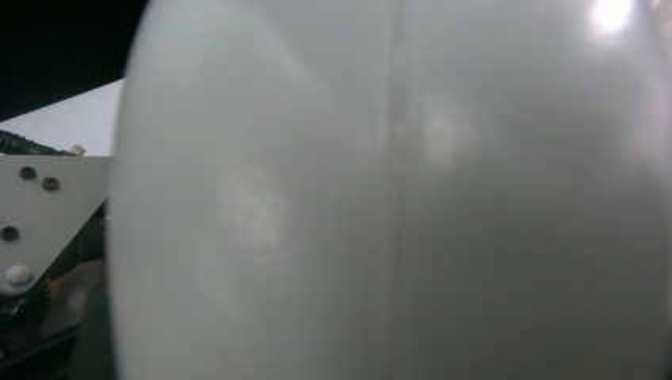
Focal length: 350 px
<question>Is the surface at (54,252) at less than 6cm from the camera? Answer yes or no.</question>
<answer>no</answer>
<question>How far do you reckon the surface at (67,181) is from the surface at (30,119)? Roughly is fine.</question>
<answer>Best guess: 31cm.</answer>
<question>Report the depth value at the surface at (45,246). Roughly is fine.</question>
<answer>The surface at (45,246) sits about 12cm away.</answer>
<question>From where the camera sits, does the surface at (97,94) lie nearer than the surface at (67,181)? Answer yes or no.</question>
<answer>no</answer>
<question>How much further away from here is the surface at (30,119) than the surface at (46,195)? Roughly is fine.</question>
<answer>Roughly 23cm.</answer>
